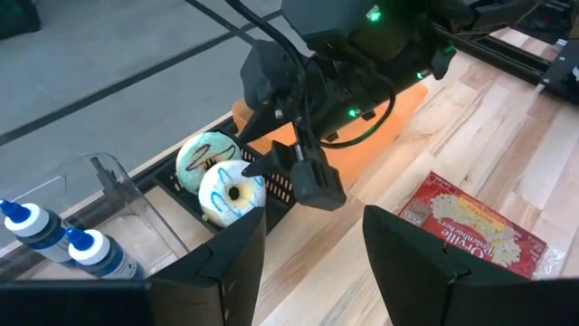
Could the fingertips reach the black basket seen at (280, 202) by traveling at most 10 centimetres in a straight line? no
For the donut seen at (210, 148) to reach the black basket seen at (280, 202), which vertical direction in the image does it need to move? down
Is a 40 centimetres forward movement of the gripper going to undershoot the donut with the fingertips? no
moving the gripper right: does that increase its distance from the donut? yes
